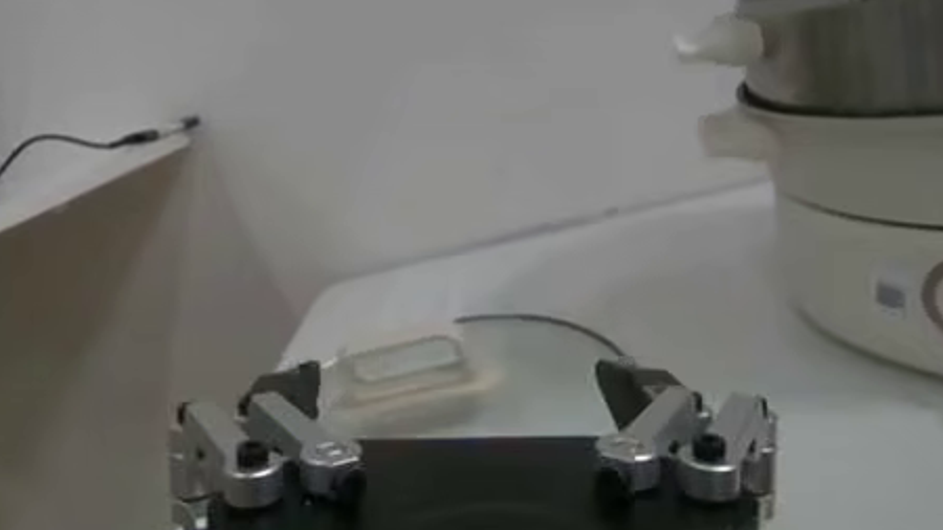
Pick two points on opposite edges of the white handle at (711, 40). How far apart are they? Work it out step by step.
True size ≈ 4.8 cm
Endpoints: (673, 40), (761, 40)
Size in the image = 761 - 673 = 88 px
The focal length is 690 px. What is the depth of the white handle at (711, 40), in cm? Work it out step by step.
Distance from the camera = focal length * true size / size in the image = 690 * 4.8 / 88 = 37.6 cm
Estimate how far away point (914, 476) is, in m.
0.308
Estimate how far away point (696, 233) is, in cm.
62.5
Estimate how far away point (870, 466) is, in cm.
32.0
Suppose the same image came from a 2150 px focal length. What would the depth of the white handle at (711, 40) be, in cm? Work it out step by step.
Distance from the camera = focal length * true size / size in the image = 2150 * 4.8 / 88 = 117.3 cm
